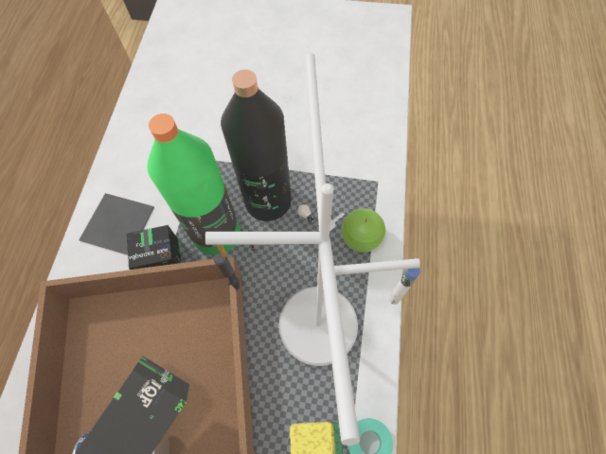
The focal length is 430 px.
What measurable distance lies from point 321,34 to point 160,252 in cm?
62.3

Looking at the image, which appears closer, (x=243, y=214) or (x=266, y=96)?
(x=266, y=96)

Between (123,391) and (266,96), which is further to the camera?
(266,96)

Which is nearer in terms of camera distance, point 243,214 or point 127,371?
point 127,371

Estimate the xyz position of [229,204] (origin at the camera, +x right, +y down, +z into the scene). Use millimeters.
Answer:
(-116, -35, 675)

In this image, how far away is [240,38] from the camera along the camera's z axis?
38.60 inches

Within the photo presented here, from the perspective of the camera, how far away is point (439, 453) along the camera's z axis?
1.439 metres

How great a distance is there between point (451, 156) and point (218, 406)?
1.618 metres

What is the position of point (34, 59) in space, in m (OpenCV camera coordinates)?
(-0.577, -0.361, 0.921)

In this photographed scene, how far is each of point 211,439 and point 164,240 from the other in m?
0.313

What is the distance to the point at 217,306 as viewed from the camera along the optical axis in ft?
2.351

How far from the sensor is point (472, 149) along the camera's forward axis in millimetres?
1944

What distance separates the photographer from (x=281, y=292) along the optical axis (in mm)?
728

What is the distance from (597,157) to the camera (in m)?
1.915

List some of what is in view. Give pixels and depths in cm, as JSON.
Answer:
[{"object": "bottle", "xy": [190, 183], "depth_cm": 54.5}, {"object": "marker", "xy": [404, 285], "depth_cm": 48.7}, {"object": "tile", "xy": [115, 222], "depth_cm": 78.5}]

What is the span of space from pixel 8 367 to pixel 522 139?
2068 millimetres

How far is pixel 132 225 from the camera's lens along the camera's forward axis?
0.782m

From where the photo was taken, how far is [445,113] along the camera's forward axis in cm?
203.4
